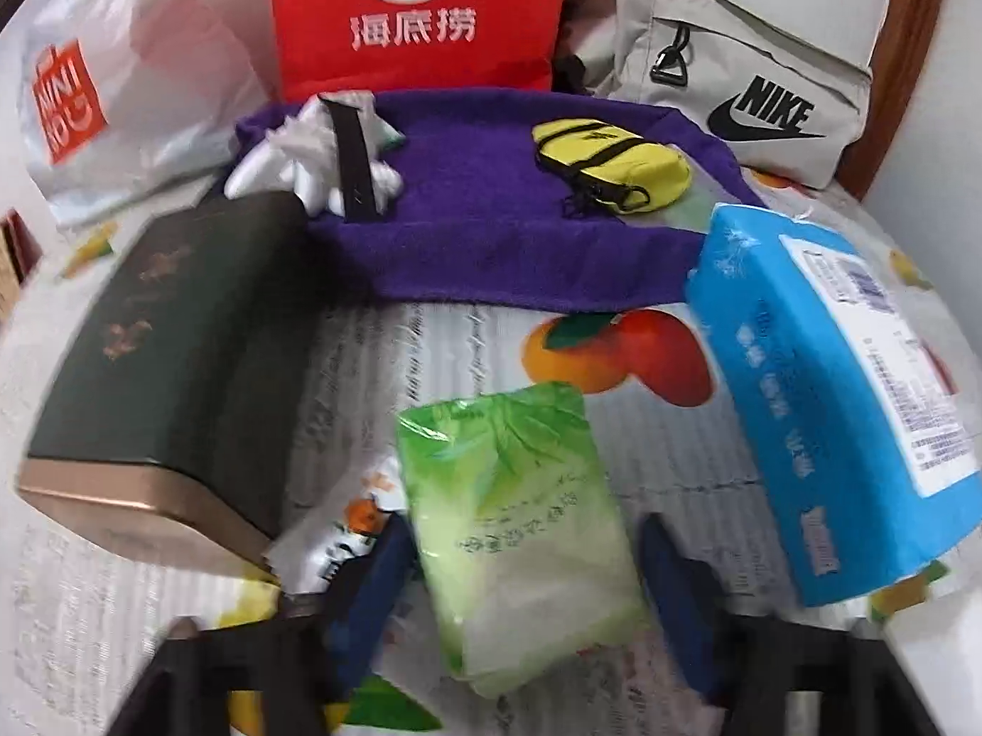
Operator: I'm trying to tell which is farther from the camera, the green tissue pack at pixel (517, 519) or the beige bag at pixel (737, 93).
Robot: beige bag
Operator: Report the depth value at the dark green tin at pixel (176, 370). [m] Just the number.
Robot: 0.080
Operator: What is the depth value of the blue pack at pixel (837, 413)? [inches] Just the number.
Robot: 4.3
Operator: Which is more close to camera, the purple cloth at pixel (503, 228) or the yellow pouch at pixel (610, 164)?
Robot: purple cloth
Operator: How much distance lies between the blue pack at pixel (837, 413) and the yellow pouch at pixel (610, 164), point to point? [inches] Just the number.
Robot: 6.9
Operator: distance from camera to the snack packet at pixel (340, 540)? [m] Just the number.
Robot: 0.118
